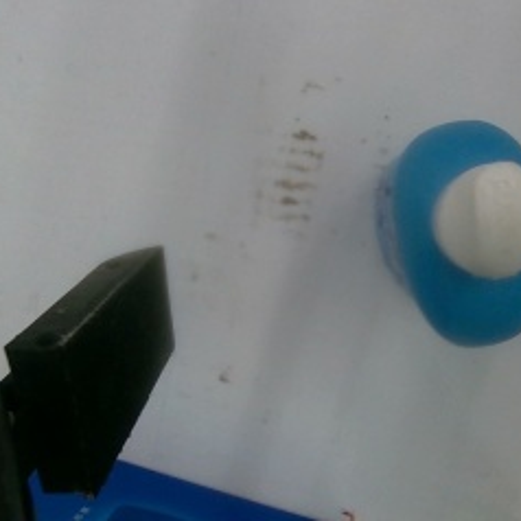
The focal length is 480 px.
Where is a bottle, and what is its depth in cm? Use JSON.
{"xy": [471, 246], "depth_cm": 13.4}
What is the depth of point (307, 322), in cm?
33.5
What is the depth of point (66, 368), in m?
0.069
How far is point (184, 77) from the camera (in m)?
0.327
